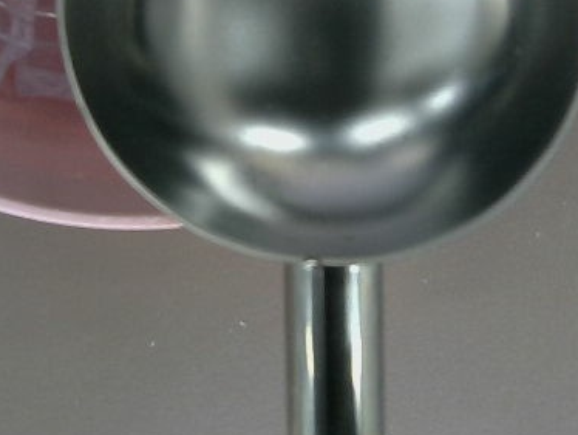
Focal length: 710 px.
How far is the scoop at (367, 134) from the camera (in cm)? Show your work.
True size ≈ 8.3 cm
Edges: (96, 134), (555, 134)
Size in the image = 555 − 96 = 459 px
Distance = focal length × true size / size in the image = 710 × 8.3 / 459 = 12.8 cm
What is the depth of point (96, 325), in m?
0.253
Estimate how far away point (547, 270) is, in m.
0.256
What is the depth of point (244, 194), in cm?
12.5
